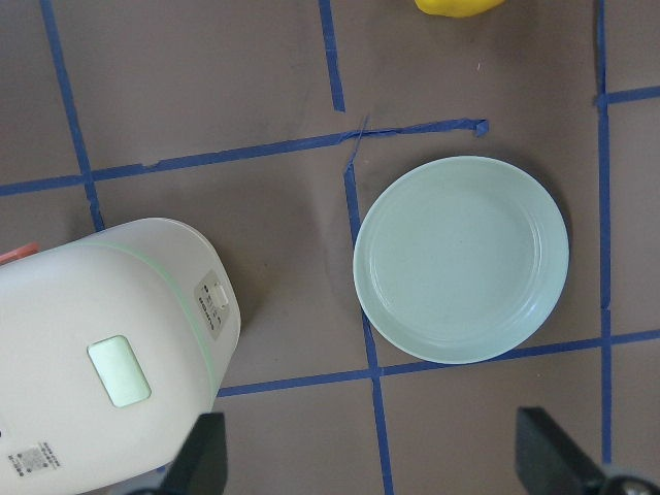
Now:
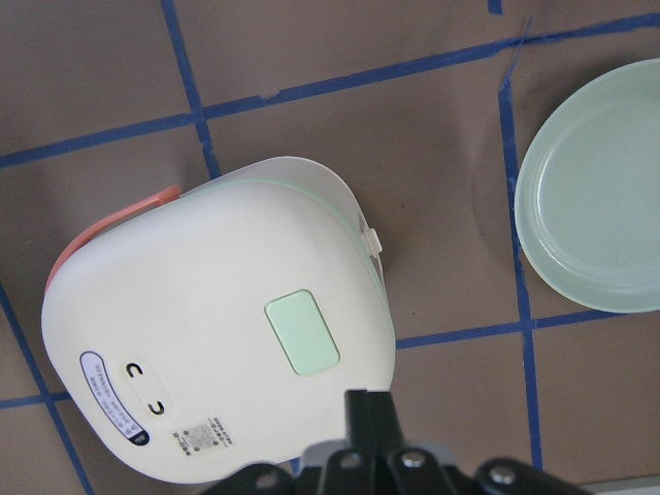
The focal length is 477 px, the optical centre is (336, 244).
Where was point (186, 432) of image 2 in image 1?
[19, 455]
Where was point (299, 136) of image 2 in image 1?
[175, 200]
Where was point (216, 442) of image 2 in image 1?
[45, 465]
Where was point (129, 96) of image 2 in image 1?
[26, 157]
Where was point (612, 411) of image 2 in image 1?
[453, 454]
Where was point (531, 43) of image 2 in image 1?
[369, 136]
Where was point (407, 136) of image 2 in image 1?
[269, 205]
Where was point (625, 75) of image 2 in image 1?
[439, 167]
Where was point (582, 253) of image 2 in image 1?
[416, 311]
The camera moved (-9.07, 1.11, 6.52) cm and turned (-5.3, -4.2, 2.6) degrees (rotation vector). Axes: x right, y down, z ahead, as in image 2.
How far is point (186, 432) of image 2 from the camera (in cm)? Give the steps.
Same point in image 1: (19, 455)
Lens distortion: small
Without the rotation = (19, 455) rotated by (5.3, 4.2, -2.6) degrees = (85, 409)
Parallax in x = 85 - 186 = -101 px
Pixels from centre = 85 - 336 = -251 px
Depth = (focal length * move right - pixels from centre * move ahead) / parallax = (477 * (-9.07) - (-251) * 6.52) / (-101) = (-4326.39 - (-1636.52)) / (-101) = -2689.87 / (-101) = 26.6 cm
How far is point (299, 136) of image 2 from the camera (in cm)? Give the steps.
Same point in image 1: (175, 200)
Lens distortion: small
Without the rotation = (175, 200) rotated by (5.3, 4.2, -2.6) degrees = (209, 163)
Parallax in x = 209 - 299 = -90 px
Pixels from centre = 209 - 336 = -127 px
Depth = (focal length * move right - pixels from centre * move ahead) / parallax = (477 * (-9.07) - (-127) * 6.52) / (-90) = (-4326.39 - (-828.04)) / (-90) = -3498.35 / (-90) = 38.9 cm
